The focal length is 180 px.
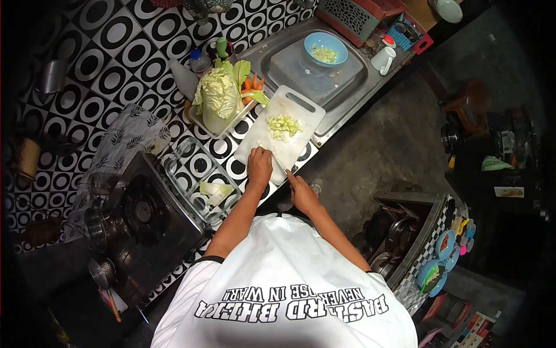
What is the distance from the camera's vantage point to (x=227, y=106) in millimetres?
438

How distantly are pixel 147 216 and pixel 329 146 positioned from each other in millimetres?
1375

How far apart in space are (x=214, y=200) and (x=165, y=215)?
0.185 metres

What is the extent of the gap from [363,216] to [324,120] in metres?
1.165

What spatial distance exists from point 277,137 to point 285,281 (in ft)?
1.557

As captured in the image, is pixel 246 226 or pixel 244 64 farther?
pixel 244 64

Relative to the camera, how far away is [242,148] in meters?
0.608

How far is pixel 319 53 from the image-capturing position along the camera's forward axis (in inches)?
22.81

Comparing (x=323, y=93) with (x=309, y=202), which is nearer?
(x=309, y=202)

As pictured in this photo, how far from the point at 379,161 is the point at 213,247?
1584mm

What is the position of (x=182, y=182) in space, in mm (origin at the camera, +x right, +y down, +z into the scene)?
(-348, 26, 582)

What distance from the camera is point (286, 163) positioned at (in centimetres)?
61.6

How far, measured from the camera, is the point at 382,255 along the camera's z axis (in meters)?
1.063

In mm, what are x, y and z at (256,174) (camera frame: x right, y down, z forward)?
(-68, -2, 531)

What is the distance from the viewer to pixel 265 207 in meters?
1.339

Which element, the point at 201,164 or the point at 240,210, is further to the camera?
the point at 201,164

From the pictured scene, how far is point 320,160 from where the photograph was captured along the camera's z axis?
4.853ft

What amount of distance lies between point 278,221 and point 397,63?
0.986m

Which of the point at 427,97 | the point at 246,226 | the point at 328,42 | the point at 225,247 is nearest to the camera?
the point at 225,247

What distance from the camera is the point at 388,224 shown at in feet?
4.156

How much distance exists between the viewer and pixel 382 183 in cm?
148.9

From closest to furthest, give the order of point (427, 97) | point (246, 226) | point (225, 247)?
point (225, 247)
point (246, 226)
point (427, 97)

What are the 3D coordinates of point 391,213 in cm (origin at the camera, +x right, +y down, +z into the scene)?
(97.4, 33.7, 129.4)
